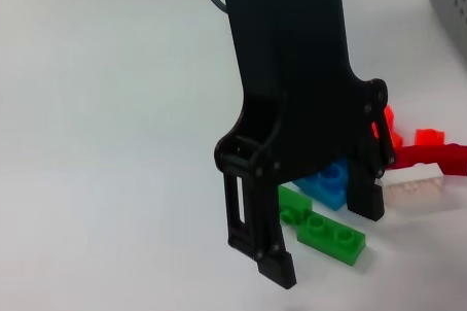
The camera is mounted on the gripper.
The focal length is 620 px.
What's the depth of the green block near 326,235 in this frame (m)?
0.325
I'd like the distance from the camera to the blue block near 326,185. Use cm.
34.9
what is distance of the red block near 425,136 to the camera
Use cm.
36.1
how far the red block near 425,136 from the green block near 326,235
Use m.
0.089
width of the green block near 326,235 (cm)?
1.7
